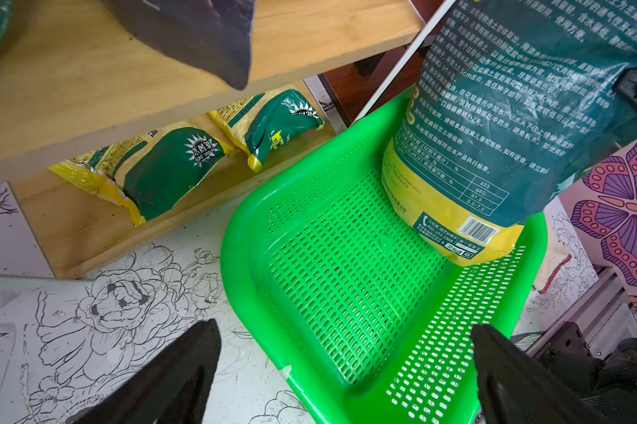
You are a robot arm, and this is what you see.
**To push the shelf plank near (80, 87) out of the shot without it ever being centred, should the camera turn left or right?**
Right.

**If this image were spun half a turn, would the gripper appear left of the shelf plank near (80, 87)?**
Yes.

